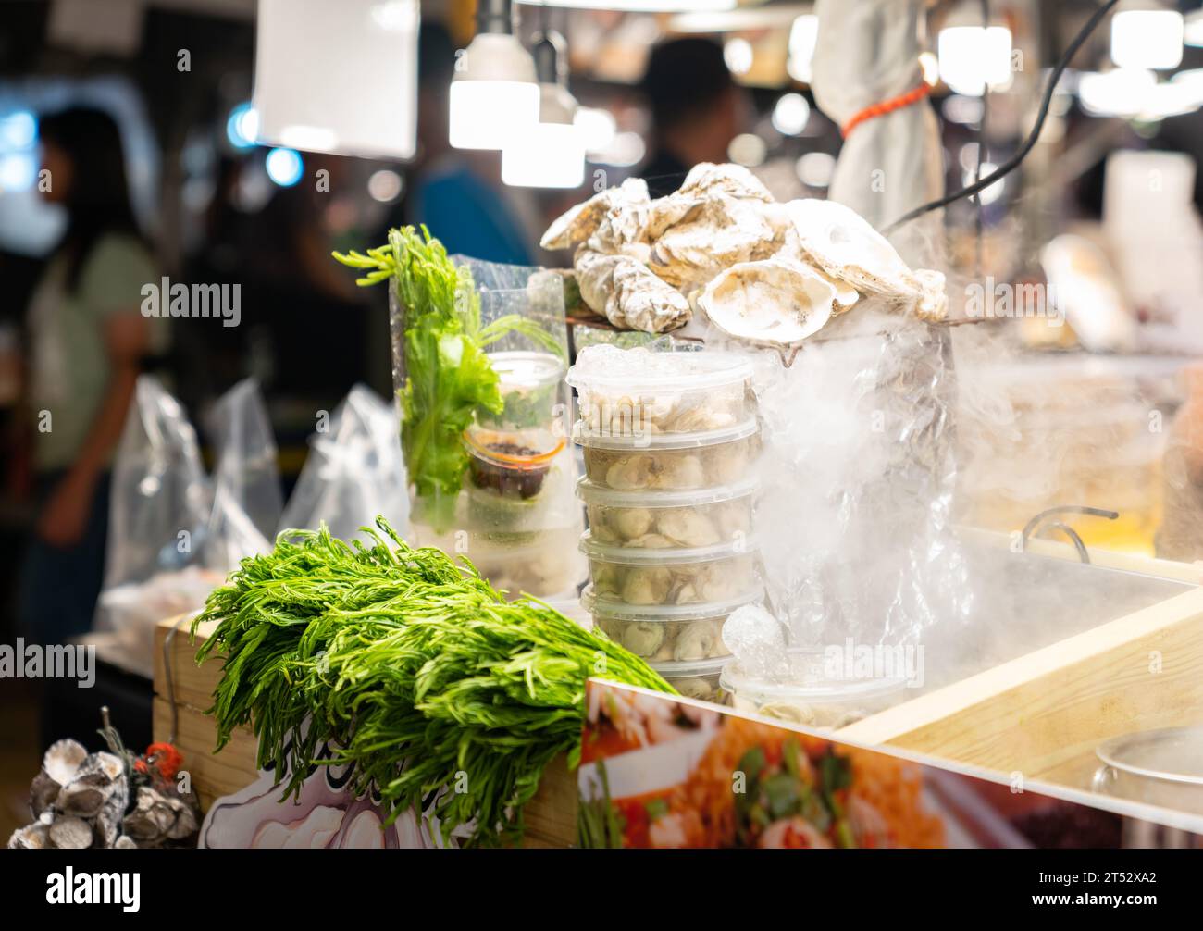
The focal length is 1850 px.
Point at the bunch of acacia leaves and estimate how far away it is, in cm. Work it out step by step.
Location: (405, 676)
Opposite edges: (196, 618), (669, 690)
Size in pixels = sqrt((669 - 196)^2 + (690 - 618)^2) = 478 px
True size: about 27.0 cm
Distance = focal length * true size / size in pixels = 1850 * 27.0 / 478 = 104.5 cm
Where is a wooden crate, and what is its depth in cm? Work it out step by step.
Location: (244, 745)
Opposite edges: (155, 701), (573, 824)
Size in pixels = sqrt((573 - 155)^2 + (824 - 701)^2) = 436 px
True size: about 28.8 cm
Distance = focal length * true size / size in pixels = 1850 * 28.8 / 436 = 122.2 cm
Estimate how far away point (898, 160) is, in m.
1.430
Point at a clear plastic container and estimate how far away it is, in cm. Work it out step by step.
Location: (811, 693)
Opposite edges: (722, 686), (902, 698)
Size in pixels = sqrt((902 - 722)^2 + (698 - 686)^2) = 180 px
True size: about 10.3 cm
Distance = focal length * true size / size in pixels = 1850 * 10.3 / 180 = 105.9 cm
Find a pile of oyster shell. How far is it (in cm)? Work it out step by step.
Location: (733, 260)
Opposite edges: (541, 242), (942, 281)
Size in pixels = sqrt((942 - 541)^2 + (281 - 242)^2) = 403 px
True size: about 25.1 cm
Distance = focal length * true size / size in pixels = 1850 * 25.1 / 403 = 115.2 cm
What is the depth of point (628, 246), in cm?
118.1
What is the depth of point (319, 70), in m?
1.551
